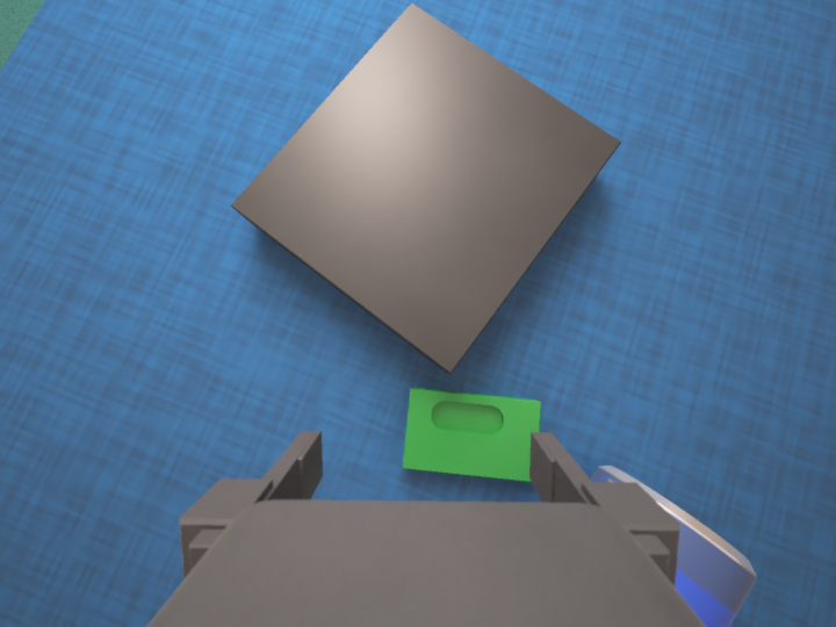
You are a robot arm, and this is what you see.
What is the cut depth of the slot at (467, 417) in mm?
4
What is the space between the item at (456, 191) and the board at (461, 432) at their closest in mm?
12
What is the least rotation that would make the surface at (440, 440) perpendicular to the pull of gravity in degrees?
0
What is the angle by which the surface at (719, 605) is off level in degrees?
12
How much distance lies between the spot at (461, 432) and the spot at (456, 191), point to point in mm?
152
